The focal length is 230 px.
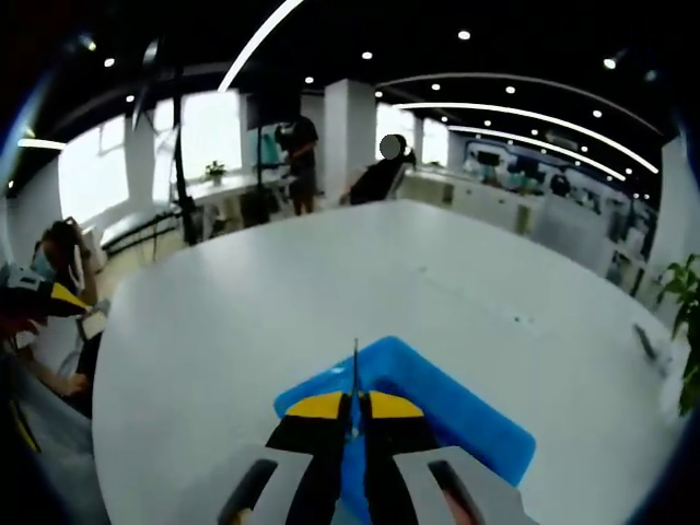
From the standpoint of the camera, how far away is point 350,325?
30.2 centimetres

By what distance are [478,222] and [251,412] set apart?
0.93 meters

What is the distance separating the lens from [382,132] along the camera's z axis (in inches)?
157.25

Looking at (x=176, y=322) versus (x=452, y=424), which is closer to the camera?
(x=452, y=424)

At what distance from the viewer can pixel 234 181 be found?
2.23 meters

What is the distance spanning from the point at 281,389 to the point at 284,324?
0.10m

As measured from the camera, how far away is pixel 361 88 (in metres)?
2.74

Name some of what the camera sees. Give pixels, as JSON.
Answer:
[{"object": "plant", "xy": [679, 289]}]

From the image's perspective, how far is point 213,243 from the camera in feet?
1.82

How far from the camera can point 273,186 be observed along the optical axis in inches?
72.38

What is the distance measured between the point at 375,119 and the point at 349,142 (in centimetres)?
73.0

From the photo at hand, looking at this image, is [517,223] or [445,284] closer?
[445,284]

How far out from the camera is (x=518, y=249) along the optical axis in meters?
0.58

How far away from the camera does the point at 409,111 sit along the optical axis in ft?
13.56

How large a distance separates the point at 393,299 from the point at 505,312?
0.644 feet

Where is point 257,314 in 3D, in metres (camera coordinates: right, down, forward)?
(-0.139, 0.052, 0.312)

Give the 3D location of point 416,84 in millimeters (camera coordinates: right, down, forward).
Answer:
(1136, -3529, 2999)

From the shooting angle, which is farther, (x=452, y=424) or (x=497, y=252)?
(x=497, y=252)
